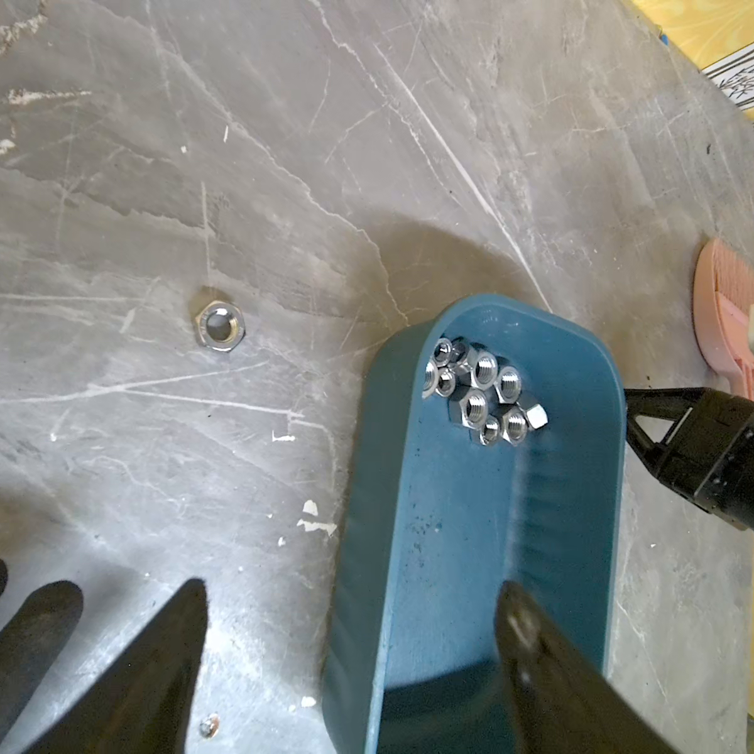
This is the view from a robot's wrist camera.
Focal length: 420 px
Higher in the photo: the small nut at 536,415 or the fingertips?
The small nut at 536,415 is higher in the photo.

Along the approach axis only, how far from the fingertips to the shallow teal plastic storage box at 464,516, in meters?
Roughly 0.143m.

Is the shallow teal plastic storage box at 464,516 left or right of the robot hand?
Right!

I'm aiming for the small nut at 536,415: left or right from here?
Right.

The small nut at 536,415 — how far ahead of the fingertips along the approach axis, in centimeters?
That'd be 17.6cm.

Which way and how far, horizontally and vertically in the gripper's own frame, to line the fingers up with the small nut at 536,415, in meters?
Move 0.129m right and 0.067m down.

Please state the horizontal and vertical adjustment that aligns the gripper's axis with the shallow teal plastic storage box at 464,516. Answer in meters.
Move the gripper 0.079m right and 0.120m down.

